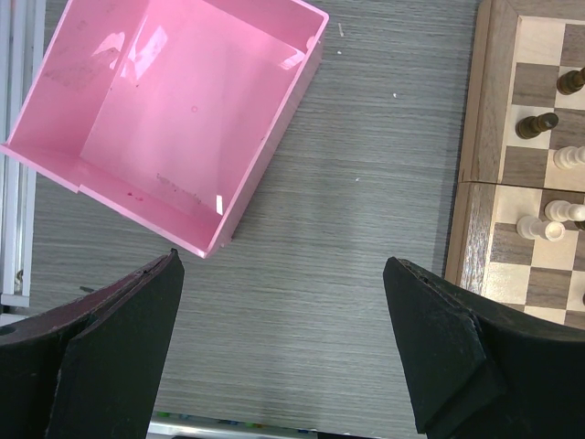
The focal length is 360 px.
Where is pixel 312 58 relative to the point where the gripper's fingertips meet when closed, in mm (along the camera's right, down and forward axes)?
(15, -122, 77)

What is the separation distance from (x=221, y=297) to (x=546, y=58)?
30.4 centimetres

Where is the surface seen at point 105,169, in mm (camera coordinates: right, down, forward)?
(-154, -43, 293)

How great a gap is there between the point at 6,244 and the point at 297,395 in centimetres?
29.3

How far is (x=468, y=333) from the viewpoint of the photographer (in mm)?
82

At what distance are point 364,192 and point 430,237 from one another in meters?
0.065

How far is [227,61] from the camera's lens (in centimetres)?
28.4

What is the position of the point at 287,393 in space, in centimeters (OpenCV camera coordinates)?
(-0.5, 14.6, 30.3)

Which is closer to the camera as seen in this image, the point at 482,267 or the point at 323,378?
the point at 482,267

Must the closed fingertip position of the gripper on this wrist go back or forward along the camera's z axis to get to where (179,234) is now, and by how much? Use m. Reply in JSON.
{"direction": "forward", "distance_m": 0.077}

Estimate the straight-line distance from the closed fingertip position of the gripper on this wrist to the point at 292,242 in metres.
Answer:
0.145

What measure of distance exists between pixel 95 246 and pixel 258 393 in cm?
18.6

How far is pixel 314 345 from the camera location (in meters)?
0.299

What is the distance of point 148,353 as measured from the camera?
0.112 m

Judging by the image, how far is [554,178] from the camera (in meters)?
0.258

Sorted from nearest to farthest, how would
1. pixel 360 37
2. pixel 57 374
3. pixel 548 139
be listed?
1. pixel 57 374
2. pixel 548 139
3. pixel 360 37

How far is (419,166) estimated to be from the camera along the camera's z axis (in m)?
0.287

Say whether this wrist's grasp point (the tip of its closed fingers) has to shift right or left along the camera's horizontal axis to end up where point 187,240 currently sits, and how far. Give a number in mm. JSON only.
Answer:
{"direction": "left", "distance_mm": 63}

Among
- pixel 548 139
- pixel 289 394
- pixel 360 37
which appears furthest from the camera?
pixel 289 394

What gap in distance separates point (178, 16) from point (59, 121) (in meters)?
0.122

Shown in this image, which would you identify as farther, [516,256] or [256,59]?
[256,59]

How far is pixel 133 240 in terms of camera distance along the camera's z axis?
0.299m

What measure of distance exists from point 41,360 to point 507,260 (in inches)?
11.23

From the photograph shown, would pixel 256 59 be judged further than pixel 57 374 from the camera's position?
Yes

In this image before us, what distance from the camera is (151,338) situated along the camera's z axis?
0.115 m

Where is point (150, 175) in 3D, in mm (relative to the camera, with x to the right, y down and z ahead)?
(-117, -38, 292)

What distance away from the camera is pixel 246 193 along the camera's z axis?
0.251 m
